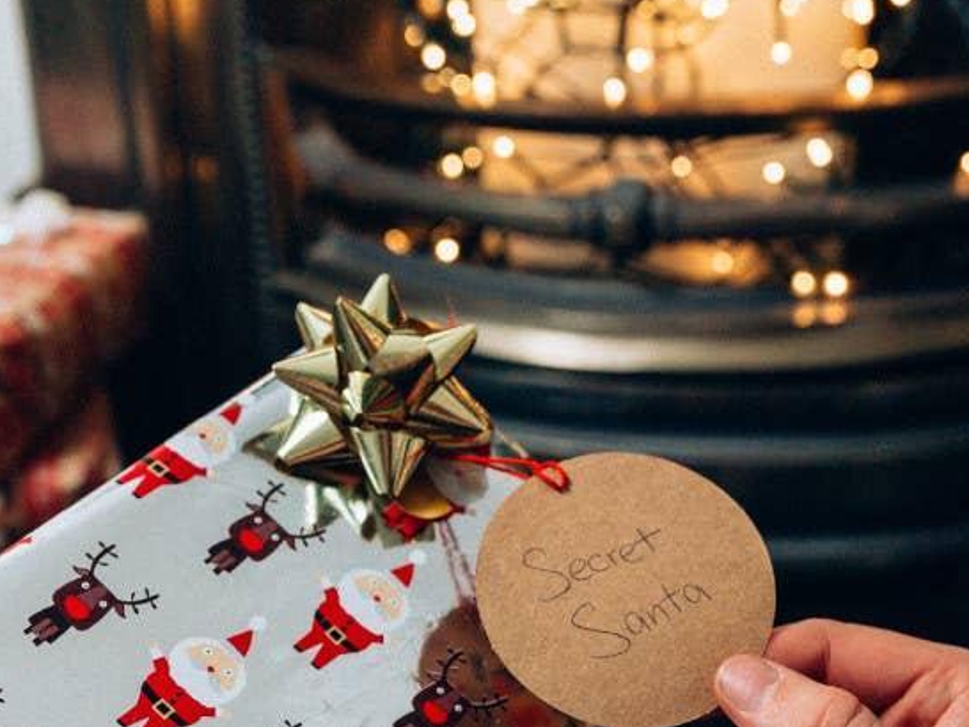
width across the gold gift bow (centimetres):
4.9
